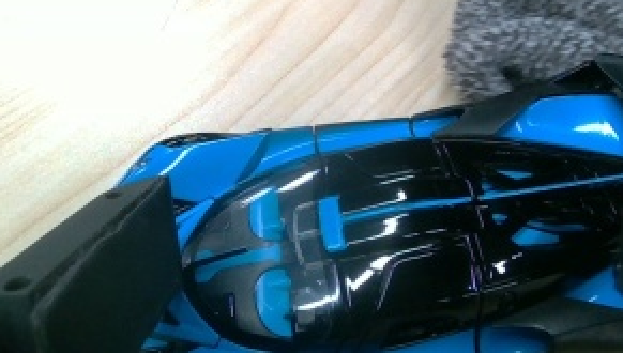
Operator: What is the depth value of the spot at pixel (544, 86), in centimeters?
Robot: About 11.3 centimeters.
Operator: Estimate depth: the grey cloth at pixel (591, 26). Use centimeters.
Robot: Around 12.4 centimeters.
Operator: What's the camera depth reading for the spot at pixel (279, 287), in centimeters?
Robot: Close to 9.4 centimeters.
Operator: please estimate depth for the spot at pixel (146, 5)
Use centimeters.
Robot: Depth: 17.5 centimeters.
Operator: please estimate depth for the spot at pixel (339, 283)
Use centimeters.
Robot: Looks like 8.8 centimeters.
Operator: From where this photo was taken, how far away is the spot at pixel (401, 212), in centimeters?
Robot: Looks like 9.0 centimeters.
Operator: What distance separates the spot at pixel (221, 304) from the camera, in centimeters?
Robot: Approximately 9.5 centimeters.
